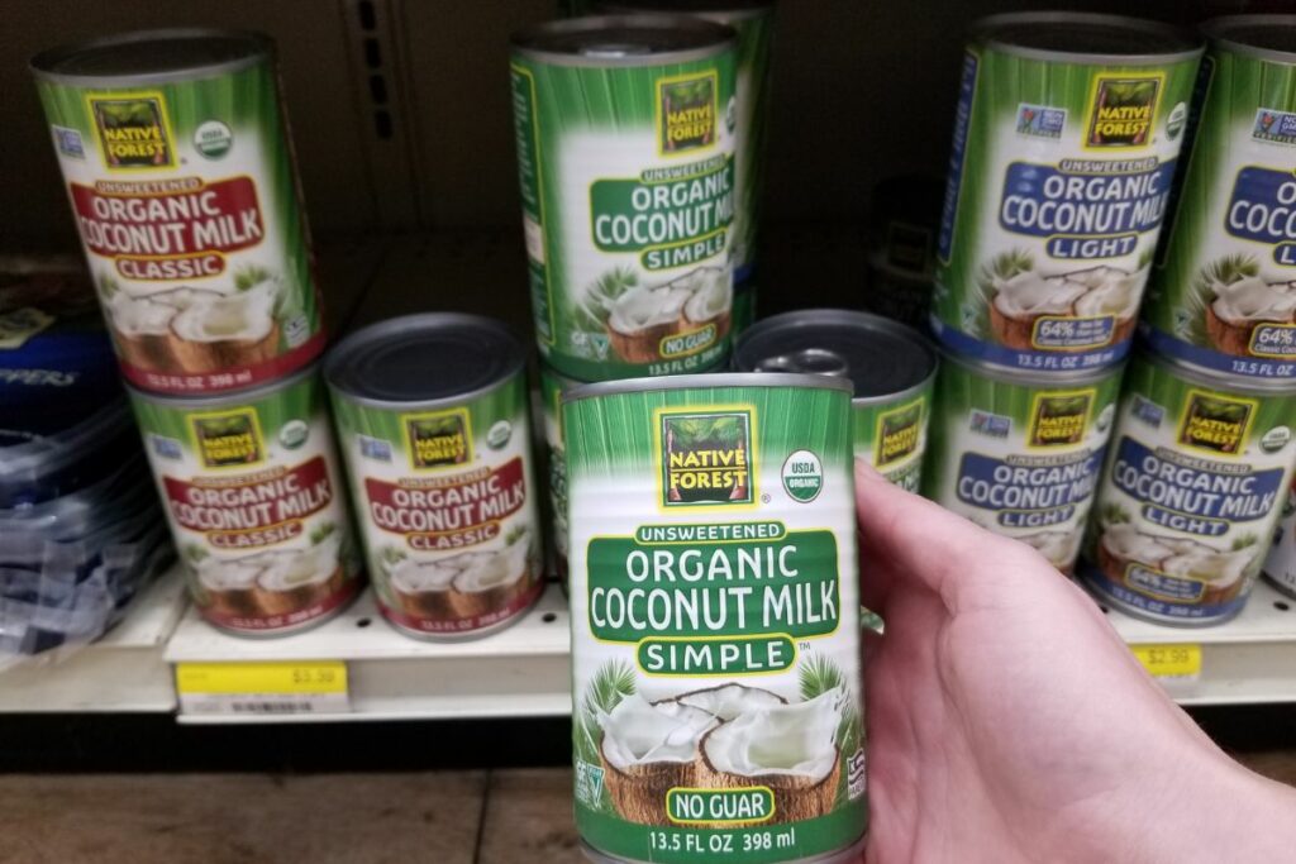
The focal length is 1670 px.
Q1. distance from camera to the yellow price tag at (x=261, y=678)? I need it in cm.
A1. about 59.2 centimeters

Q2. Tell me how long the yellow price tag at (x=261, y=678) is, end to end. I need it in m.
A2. about 0.060 meters

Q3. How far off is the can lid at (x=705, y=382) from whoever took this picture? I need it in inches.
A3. about 17.4 inches

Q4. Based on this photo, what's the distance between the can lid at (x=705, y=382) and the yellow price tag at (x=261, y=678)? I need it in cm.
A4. about 23.6 centimeters

